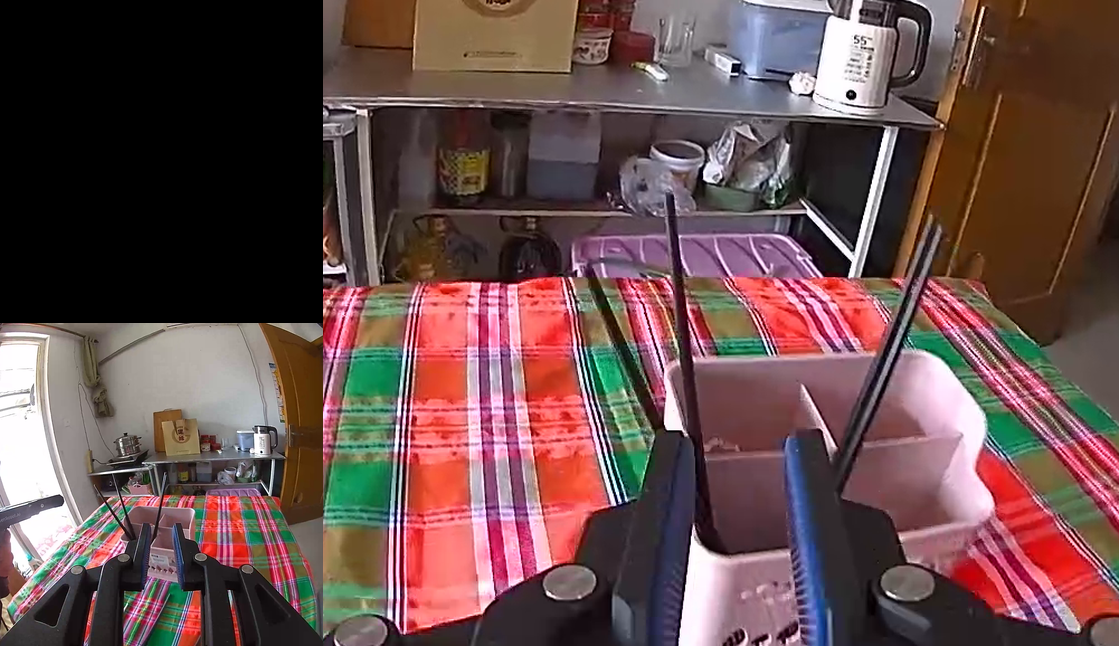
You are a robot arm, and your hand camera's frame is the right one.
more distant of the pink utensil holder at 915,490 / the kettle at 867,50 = kettle
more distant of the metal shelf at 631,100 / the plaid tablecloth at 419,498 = metal shelf
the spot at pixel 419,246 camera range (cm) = 146.5
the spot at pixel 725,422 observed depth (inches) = 13.4
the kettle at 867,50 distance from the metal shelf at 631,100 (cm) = 45.7
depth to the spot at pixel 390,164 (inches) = 51.6
